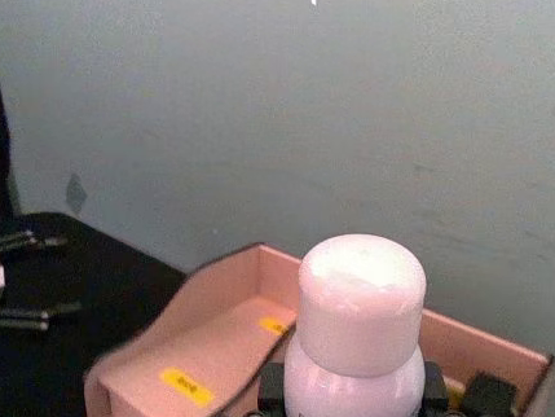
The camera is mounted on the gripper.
Give me the range from the camera to the bottle at (356, 365). Give it in centimetres.
Approx. 12.1 centimetres
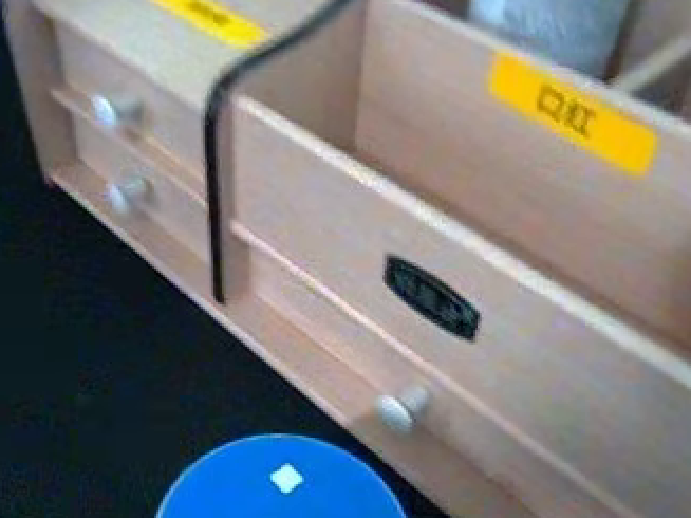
Give me the range from the camera to the surface at (624, 111). Give it in centimetres.
Approx. 22.1 centimetres
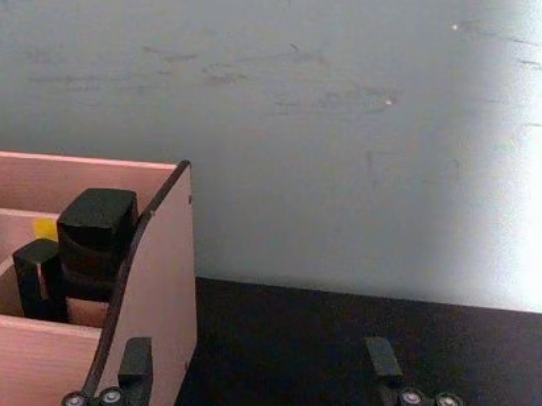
Give me the range from the camera to the box wall at (157, 270). Give it in centimetres.
Approx. 26.3 centimetres
